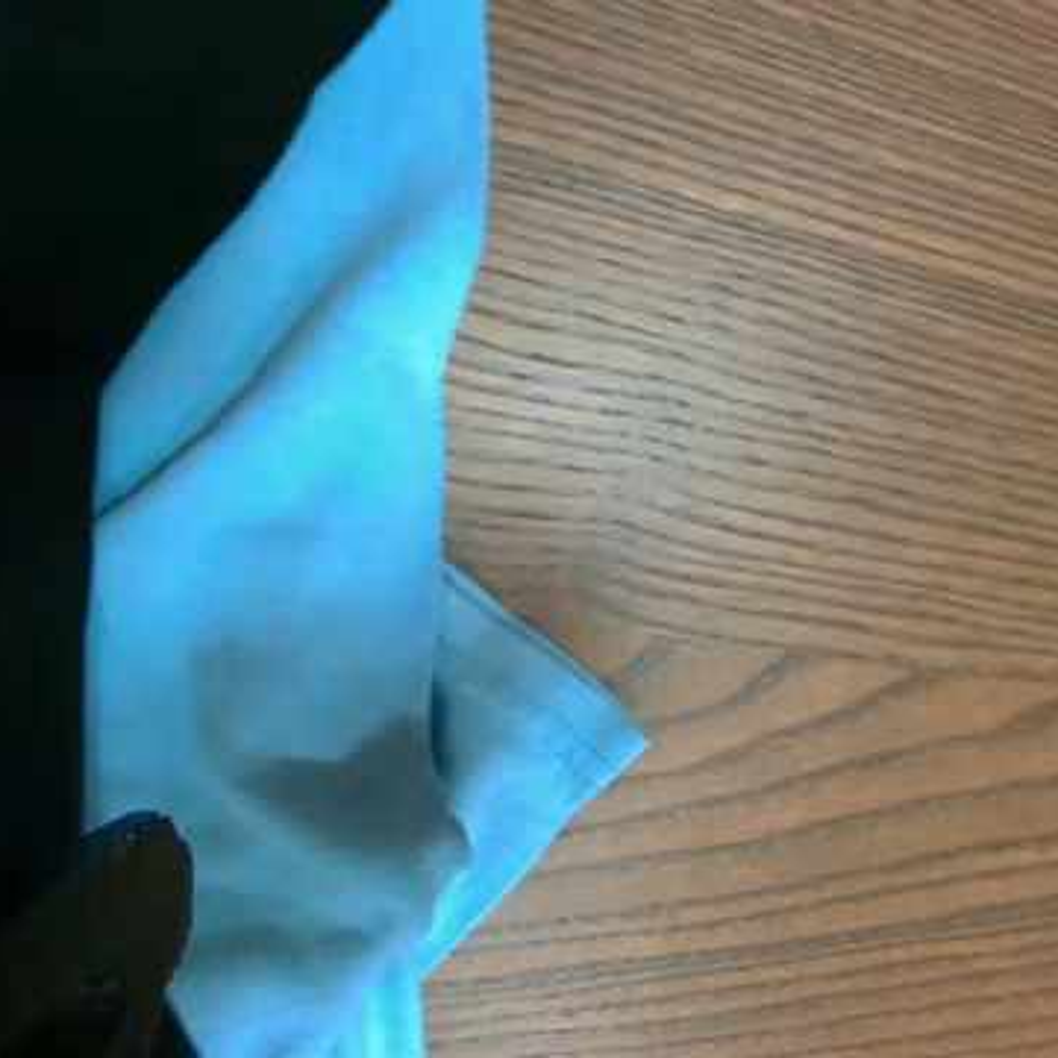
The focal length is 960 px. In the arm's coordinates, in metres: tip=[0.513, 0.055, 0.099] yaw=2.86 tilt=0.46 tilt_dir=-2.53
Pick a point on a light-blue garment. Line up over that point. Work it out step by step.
Light-blue garment: at (365, 736)
Spot straight below the gripper: (494, 651)
Offset right in the picture ≈ -0.025 m
Offset up in the picture ≈ -0.012 m
Picture right, in the arm's axes = (cos(yaw), sin(yaw)) = (cos(2.86), sin(2.86)) = (-0.961, 0.278)
Picture up, in the arm's axes = (-sin(yaw), cos(yaw)) = (-0.278, -0.961)
Move = offset right · picture right + offset up · picture up = -0.025 · (-0.961, 0.278) + (-0.012) · (-0.278, -0.961) = (0.027, 0.005) m
New position = tip + move = (0.513, 0.055) + (0.027, 0.005) = (0.540, 0.060) m
Distance to move = √(0.027² + 0.005²) = 0.027 m
Lined up to begin with (within 0.02 m)? 0.027 ≥ 0.02, so no
